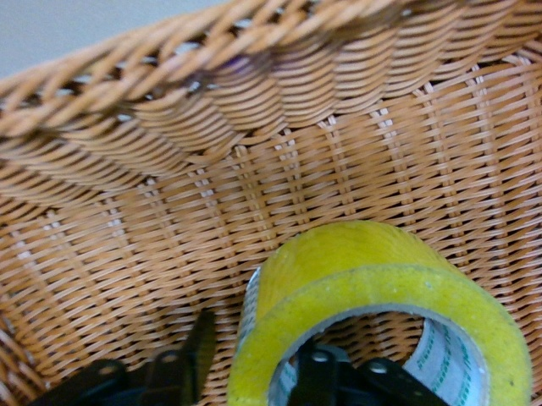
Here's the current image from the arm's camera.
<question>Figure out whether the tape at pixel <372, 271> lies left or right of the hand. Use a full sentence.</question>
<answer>To bring the tool in line with the tape at pixel <372, 271>, nudge it right.</answer>
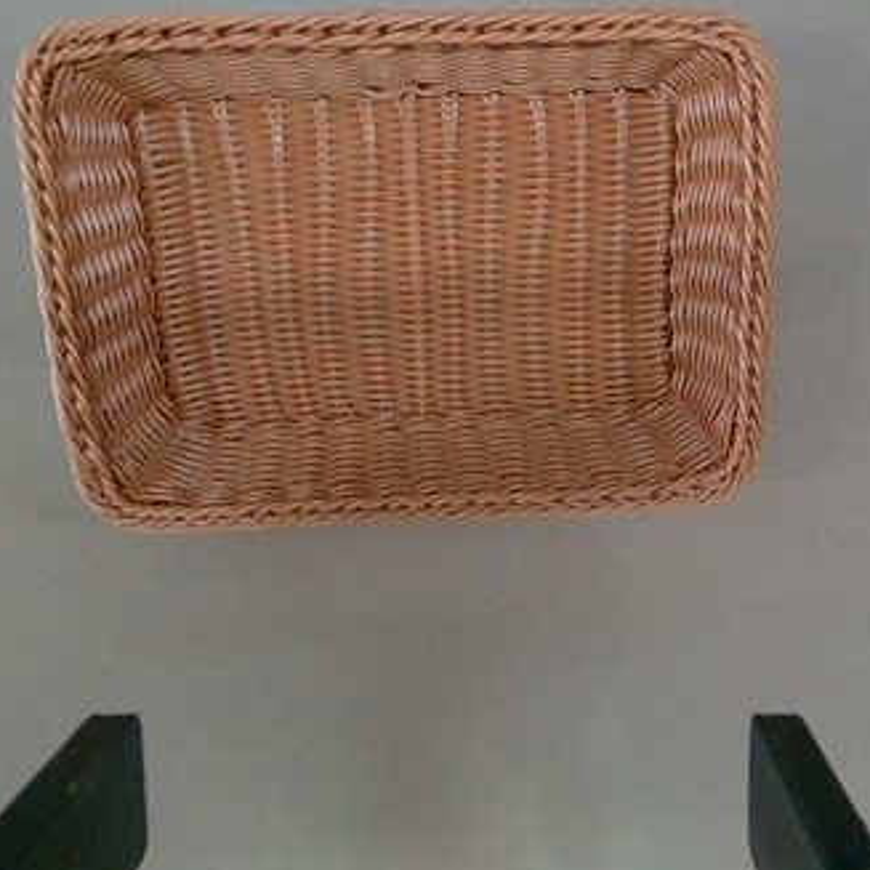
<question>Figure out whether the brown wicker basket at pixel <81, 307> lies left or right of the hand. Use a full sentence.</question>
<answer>To bring the tool in line with the brown wicker basket at pixel <81, 307>, nudge it left.</answer>
